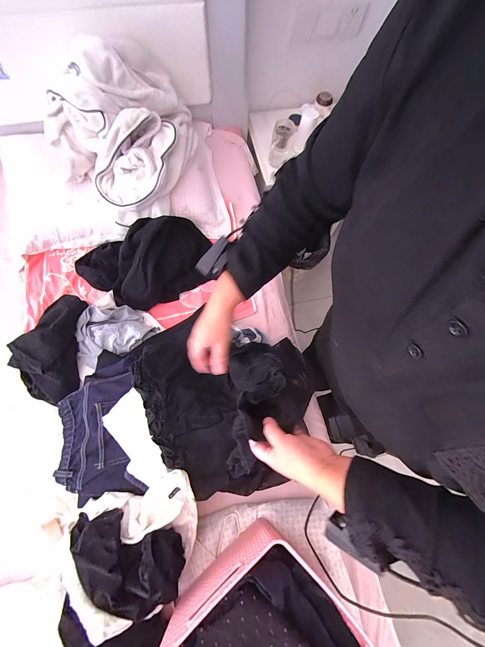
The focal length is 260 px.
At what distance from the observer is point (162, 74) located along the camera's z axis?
83.7 cm

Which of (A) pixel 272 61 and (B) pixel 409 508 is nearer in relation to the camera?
(B) pixel 409 508

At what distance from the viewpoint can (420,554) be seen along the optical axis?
25.4 cm

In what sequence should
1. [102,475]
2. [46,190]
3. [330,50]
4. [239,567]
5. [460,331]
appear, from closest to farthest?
1. [460,331]
2. [239,567]
3. [102,475]
4. [46,190]
5. [330,50]

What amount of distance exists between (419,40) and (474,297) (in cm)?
16.4

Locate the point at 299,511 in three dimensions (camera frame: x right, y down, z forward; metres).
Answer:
(0.135, 0.449, 0.618)

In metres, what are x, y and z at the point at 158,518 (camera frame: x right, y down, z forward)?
(-0.181, 0.423, 0.560)

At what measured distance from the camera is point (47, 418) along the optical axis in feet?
2.372

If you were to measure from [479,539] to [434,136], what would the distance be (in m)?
0.341

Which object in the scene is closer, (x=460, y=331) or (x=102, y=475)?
(x=460, y=331)

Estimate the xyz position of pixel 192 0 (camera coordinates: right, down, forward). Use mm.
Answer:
(-147, -955, 764)

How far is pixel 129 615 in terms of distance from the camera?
0.481 metres

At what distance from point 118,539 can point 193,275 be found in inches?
26.65

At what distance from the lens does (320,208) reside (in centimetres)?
37.6

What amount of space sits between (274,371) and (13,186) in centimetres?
105.6

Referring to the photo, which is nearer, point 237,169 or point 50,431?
point 50,431

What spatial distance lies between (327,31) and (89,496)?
5.156 feet

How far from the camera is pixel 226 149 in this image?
0.984 metres

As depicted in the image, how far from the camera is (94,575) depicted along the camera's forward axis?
1.603 feet

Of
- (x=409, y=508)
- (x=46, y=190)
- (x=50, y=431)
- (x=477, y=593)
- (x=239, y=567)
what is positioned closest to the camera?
(x=477, y=593)

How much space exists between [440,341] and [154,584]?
63.7 cm

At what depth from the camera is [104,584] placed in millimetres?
485

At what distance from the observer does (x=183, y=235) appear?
798 mm
